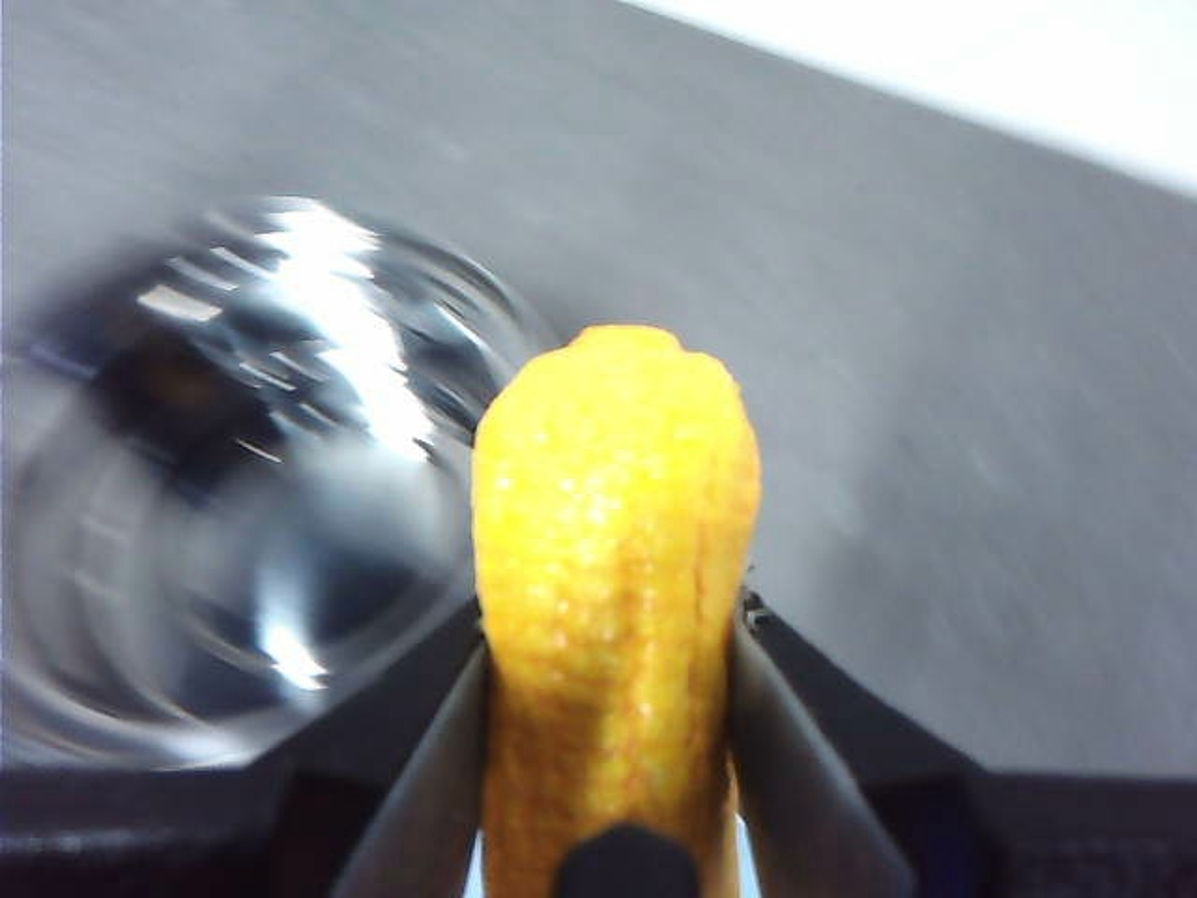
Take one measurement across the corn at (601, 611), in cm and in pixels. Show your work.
Real span ≈ 3.1 cm
Edge pixels: (483, 611), (732, 611)
Apparent span = 732 - 483 = 249 px
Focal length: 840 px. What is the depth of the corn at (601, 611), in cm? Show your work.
Depth = focal length × real span / apparent span = 840 × 3.1 / 249 = 10.5 cm
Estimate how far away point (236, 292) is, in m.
0.370
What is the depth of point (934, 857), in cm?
6.6
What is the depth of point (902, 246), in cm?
54.1
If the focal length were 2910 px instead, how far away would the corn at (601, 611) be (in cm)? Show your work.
Depth = focal length × real span / apparent span = 2910 × 3.1 / 249 = 36.2 cm
